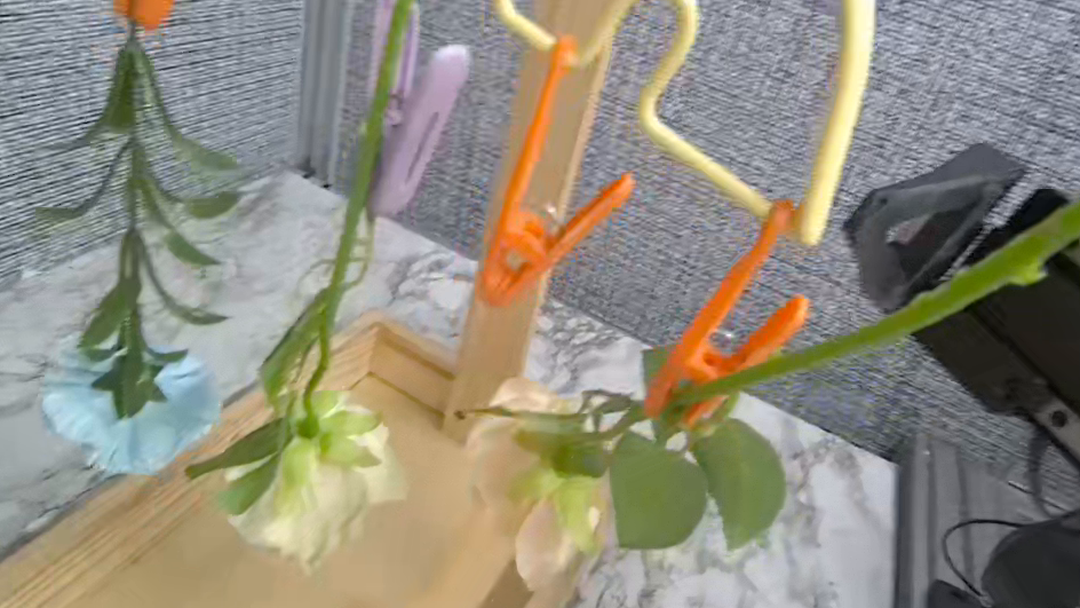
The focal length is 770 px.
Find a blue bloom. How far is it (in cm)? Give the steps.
Position in the image: (125, 447)
Endpoints: (43, 407), (219, 417)
Span in the image = √((219 - 43)² + (417 - 407)²) = 176 px
Physical span ≈ 7.9 cm
Depth = focal length × physical span / span in the image = 770 × 7.9 / 176 = 34.6 cm
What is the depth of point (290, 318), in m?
0.653
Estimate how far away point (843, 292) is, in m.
0.734
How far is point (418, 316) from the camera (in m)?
0.703
